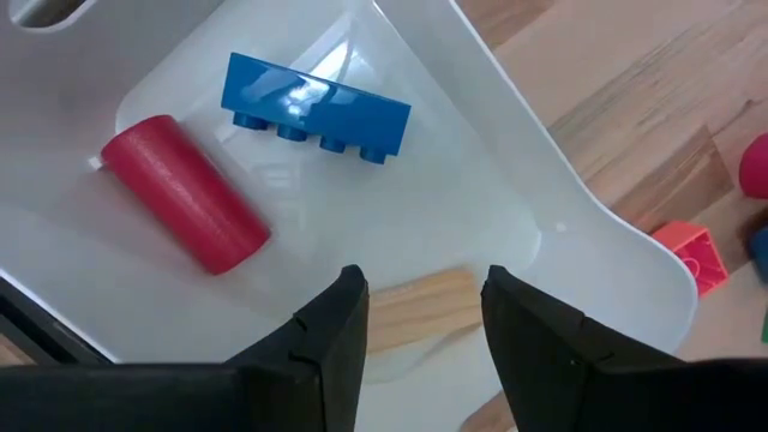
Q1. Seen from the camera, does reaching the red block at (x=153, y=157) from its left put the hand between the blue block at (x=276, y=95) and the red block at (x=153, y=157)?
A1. no

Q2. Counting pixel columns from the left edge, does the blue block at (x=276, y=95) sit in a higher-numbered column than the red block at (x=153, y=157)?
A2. yes

